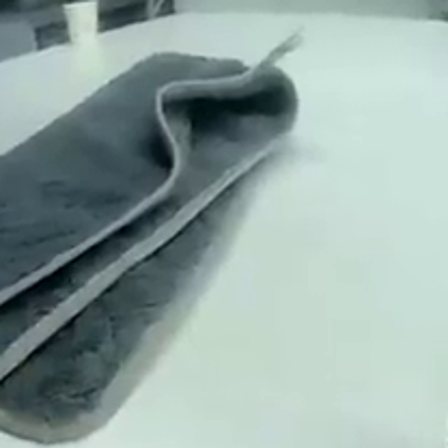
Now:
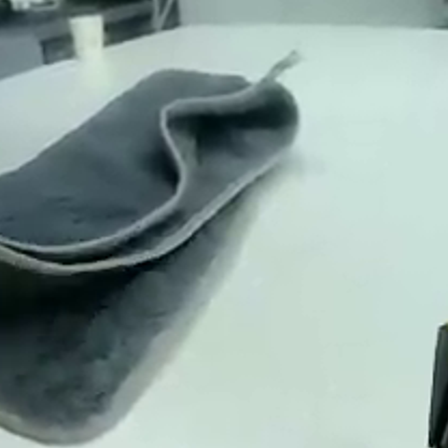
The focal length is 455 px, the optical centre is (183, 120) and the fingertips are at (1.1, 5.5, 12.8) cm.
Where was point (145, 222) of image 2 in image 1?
[138, 209]
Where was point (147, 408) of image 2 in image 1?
[140, 403]
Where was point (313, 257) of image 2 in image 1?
[312, 246]
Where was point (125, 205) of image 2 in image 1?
[118, 191]
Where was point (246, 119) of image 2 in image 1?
[243, 104]
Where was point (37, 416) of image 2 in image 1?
[24, 413]
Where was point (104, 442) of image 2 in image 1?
[94, 440]
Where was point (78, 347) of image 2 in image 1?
[67, 340]
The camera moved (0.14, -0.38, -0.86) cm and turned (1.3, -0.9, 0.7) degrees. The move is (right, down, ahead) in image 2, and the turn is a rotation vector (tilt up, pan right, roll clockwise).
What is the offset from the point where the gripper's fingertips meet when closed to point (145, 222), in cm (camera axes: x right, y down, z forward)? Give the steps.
Match in image 1: (138, 209)
Lens distortion: small
Without the rotation = (138, 209) rotated by (-1.3, 0.9, -0.7) degrees = (146, 220)
Disparity in y = 220 - 222 = -2 px, too small to triangulate
Estimated depth ~ 23.7 cm
Right of the camera ~ -2.0 cm
Down from the camera ~ 5.5 cm
Offset = (right, down, depth) - fingertips = (-2.0, 5.5, 23.7) - (1.1, 5.5, 12.8) = (-3.1, 0.0, 10.9) cm
Is that point where the fingertips would close? no
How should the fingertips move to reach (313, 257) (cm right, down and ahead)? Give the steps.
Match in image 1: (312, 246)
Lens distortion: too large to triangulate
Estimated depth ~ 23.2 cm
Right of the camera ~ 7.1 cm
Down from the camera ~ 7.5 cm
Offset = (right, down, depth) - fingertips = (7.1, 7.5, 23.2) - (1.1, 5.5, 12.8) = (6.0, 2.0, 10.4) cm
Is that point where the fingertips would close? no
